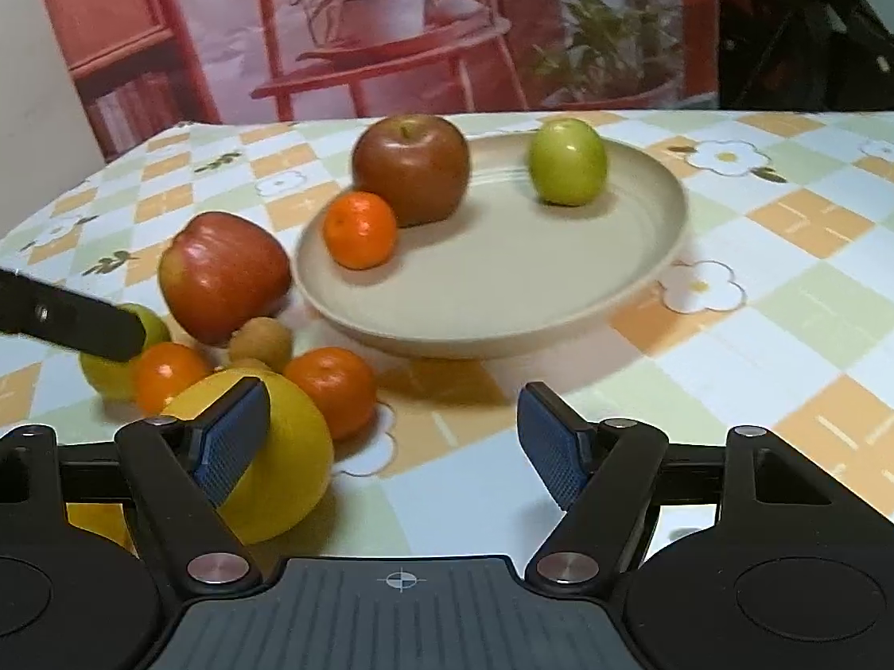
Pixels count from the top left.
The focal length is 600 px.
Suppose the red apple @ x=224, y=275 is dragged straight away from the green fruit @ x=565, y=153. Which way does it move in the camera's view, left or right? Left
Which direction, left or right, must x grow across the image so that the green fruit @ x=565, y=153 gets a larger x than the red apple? Right
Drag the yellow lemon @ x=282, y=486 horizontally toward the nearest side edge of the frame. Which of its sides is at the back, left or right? Right
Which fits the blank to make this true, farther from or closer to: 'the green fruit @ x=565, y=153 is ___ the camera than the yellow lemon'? Farther from
